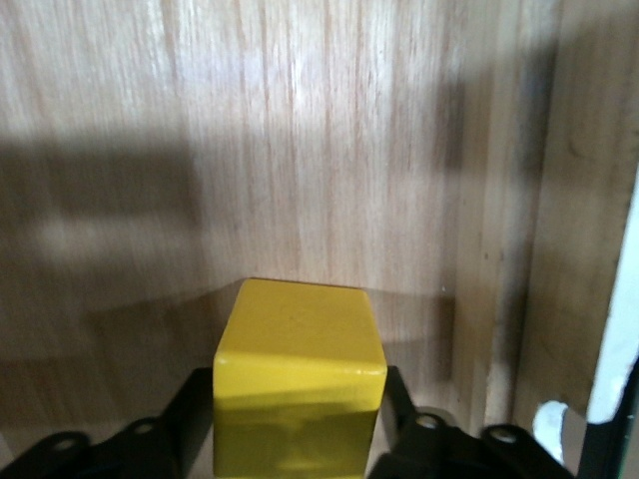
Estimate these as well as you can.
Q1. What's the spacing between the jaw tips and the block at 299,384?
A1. 5.1 cm

